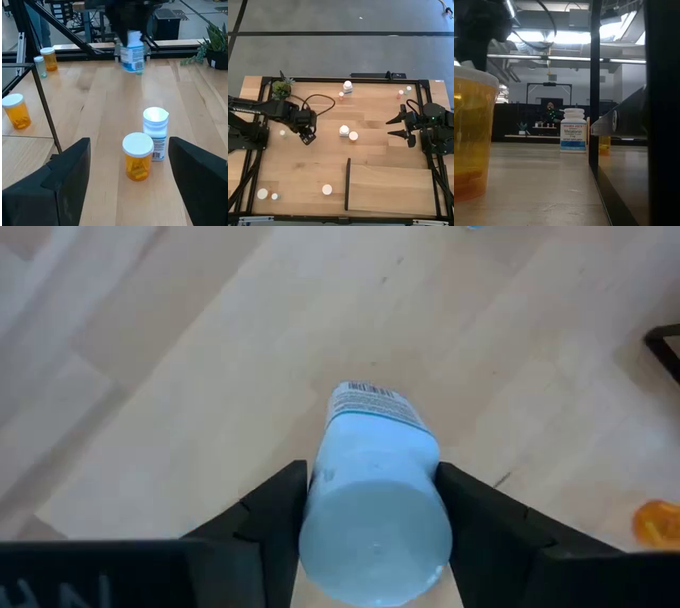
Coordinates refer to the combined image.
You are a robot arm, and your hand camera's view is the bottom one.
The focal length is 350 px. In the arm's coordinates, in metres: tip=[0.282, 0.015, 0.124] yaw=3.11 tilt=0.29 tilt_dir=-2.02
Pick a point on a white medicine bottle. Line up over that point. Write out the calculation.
White medicine bottle: at (374, 492)
Where the gripper would land: (374, 480)
Gap right in the image ≈ -0.005 m
Gap up in the image ≈ 0.004 m
Image right, in the arm's axes = (cos(yaw), sin(yaw)) = (cos(3.11), sin(3.11)) = (-1.000, 0.032)
Image up, in the arm's axes = (-sin(yaw), cos(yaw)) = (-0.032, -1.000)
Move = gap right * image right + gap up * image up = -0.005 * (-1.000, 0.032) + 0.004 * (-0.032, -1.000) = (0.005, -0.004) m
Goal = tip + move = (0.282, 0.015) + (0.005, -0.004) = (0.287, 0.011) m
Distance to move = sqrt(0.005^2 + (-0.004)^2) = 0.006 m
Lined up to begin with (within 0.02 m)? 0.006 < 0.02, so yes
